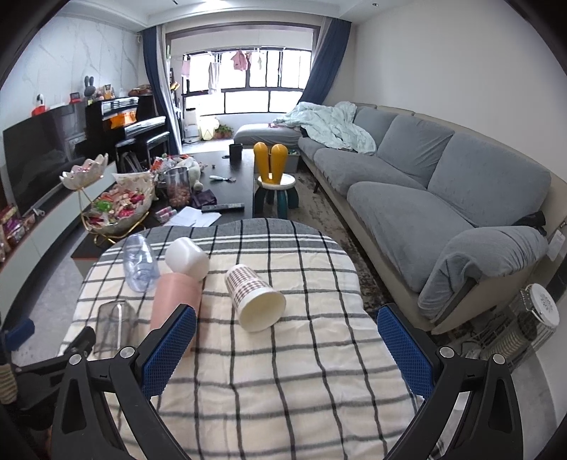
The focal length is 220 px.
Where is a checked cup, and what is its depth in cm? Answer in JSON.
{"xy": [255, 297], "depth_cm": 27.0}
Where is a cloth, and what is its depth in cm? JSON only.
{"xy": [301, 389], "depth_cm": 23.3}
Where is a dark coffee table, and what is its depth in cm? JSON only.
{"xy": [230, 195], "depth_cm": 86.2}
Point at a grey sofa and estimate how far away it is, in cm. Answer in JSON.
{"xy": [443, 198], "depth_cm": 101.3}
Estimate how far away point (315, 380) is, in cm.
24.3
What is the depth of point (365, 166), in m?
1.267
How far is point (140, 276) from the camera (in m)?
0.315
